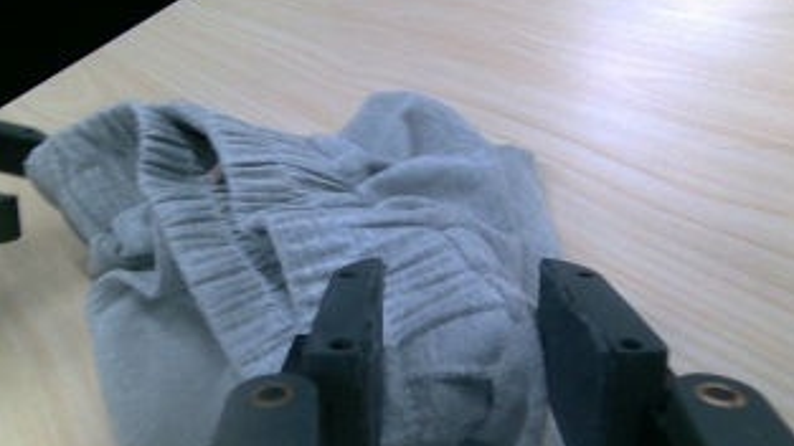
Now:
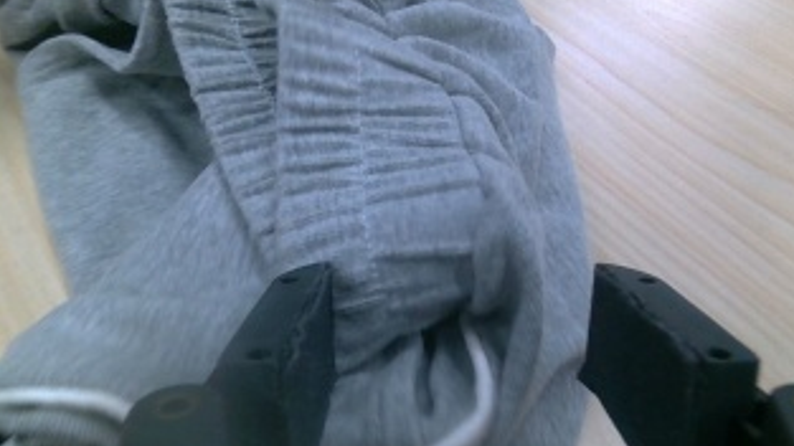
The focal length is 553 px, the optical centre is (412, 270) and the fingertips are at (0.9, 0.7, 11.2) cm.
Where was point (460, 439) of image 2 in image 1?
out of view
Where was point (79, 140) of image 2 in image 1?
[132, 358]
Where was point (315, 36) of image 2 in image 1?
[306, 232]
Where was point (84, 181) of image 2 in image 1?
[139, 396]
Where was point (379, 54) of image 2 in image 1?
[365, 222]
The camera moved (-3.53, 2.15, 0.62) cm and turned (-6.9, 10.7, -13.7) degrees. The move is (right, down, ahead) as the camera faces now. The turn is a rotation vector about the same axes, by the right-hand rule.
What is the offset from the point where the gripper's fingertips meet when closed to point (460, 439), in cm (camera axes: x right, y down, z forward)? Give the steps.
In image 1: out of view, so can't triangulate
Depth by eye ≈ 10.2 cm
Right of the camera = (x − centre x) × depth ÷ focal length = (460 − 412) × 10.2 ÷ 553 = 0.9 cm
Down from the camera = (y − centre y) × depth ÷ focal length = (439 − 270) × 10.2 ÷ 553 = 3.1 cm
From the fingertips = (right, down, depth) − fingertips = (0.9, 3.1, 10.2) − (0.9, 0.7, 11.2) = (0.0, 2.4, -1.0) cm
Would the fingertips close on that exact spot? no
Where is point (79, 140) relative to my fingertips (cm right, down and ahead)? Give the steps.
In image 1: (132, 358)
Lens distortion: small
Corrected for the turn = (132, 358) rotated by (6.9, -10.7, 13.7) degrees = (-17, 208)
Parallax in x = -17 − 79 = -96 px
Pixels from centre = -17 − 412 = -429 px
Depth = (focal length × move right − pixels from centre × move ahead) ÷ parallax = (553 × (-3.53) − (-429) × 0.62) ÷ (-96) = (-1952.09 − (-265.98)) ÷ (-96) = -1686.11 ÷ (-96) = 17.6 cm
Right of the camera = (x − centre x) × depth ÷ focal length = (79 − 412) × 17.6 ÷ 553 = -10.6 cm
Down from the camera = (y − centre y) × depth ÷ focal length = (140 − 270) × 17.6 ÷ 553 = -4.1 cm
From the fingertips = (right, down, depth) − fingertips = (-10.6, -4.1, 17.6) − (0.9, 0.7, 11.2) = (-11.5, -4.8, 6.4) cm
Would the fingertips close on that exact spot? no
